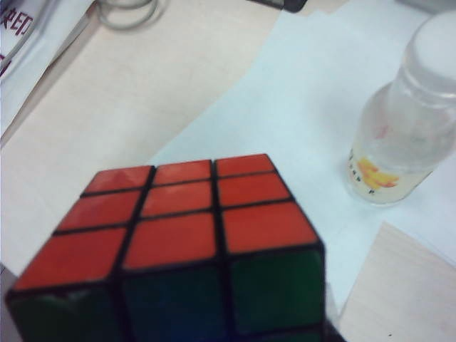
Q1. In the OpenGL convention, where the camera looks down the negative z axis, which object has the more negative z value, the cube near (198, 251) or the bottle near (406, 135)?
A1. The bottle.

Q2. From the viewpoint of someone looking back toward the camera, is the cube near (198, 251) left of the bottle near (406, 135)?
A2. No.

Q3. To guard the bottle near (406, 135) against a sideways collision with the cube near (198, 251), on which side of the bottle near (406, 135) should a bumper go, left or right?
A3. Left.

